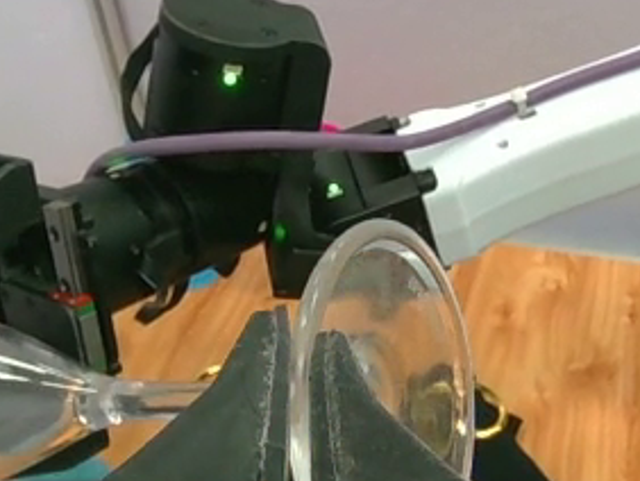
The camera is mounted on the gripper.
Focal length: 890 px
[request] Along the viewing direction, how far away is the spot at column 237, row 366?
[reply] 11.8cm
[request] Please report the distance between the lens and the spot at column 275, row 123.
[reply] 35.9cm
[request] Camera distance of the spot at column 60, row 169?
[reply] 99.2cm
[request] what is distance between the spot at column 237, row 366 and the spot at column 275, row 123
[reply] 24.9cm
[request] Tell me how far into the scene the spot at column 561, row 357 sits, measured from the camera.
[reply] 83.2cm
